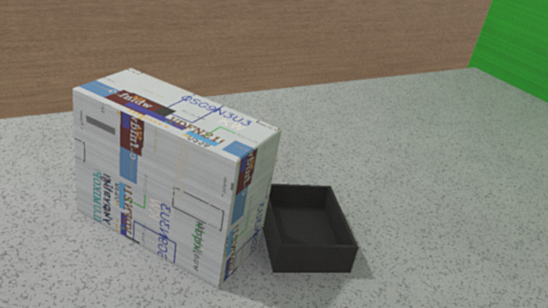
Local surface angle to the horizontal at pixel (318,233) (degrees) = 0
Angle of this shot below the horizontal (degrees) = 30
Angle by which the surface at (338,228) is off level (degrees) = 90
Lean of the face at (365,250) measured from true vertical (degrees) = 90
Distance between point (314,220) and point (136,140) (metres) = 0.143
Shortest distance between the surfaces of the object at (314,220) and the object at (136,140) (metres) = 0.005
